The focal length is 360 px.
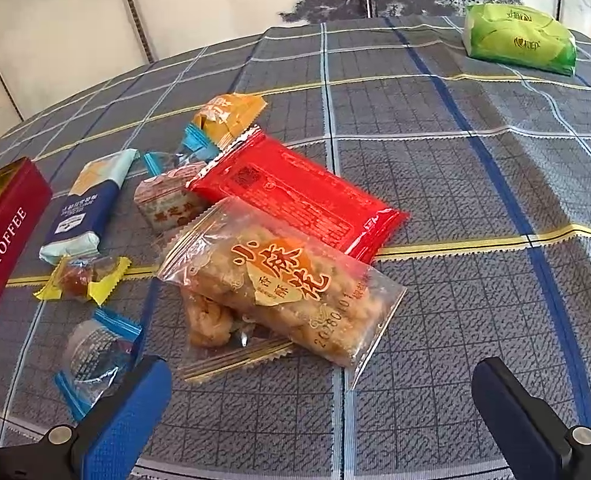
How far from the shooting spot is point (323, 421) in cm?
12.8

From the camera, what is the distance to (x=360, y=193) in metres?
0.191

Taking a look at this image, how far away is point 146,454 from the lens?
0.127m

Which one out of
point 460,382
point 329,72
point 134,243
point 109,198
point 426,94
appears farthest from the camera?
point 329,72

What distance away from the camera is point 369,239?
0.175 meters

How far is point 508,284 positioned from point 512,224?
0.140ft

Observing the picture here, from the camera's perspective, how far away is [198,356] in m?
0.152

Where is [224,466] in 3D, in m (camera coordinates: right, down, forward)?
(-0.030, 0.091, 0.121)

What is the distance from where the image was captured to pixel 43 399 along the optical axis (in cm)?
15.3

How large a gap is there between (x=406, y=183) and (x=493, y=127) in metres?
0.105

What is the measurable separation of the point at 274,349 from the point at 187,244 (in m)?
0.060

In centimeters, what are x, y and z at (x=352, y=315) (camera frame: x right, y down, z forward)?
(2.2, 2.9, 13.4)

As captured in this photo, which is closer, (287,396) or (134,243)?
(287,396)

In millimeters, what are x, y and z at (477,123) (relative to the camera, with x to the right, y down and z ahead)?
(143, -95, 244)

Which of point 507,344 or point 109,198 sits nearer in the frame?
point 507,344

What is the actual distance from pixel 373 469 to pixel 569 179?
8.53 inches

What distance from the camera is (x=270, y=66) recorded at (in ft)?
1.305

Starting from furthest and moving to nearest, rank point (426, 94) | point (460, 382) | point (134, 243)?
point (426, 94) > point (134, 243) > point (460, 382)

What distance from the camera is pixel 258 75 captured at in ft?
1.250

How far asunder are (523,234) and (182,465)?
205 mm

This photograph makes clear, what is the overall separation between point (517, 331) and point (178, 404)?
157 millimetres

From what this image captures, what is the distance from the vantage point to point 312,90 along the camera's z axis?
325 mm

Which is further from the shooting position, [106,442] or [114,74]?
[114,74]
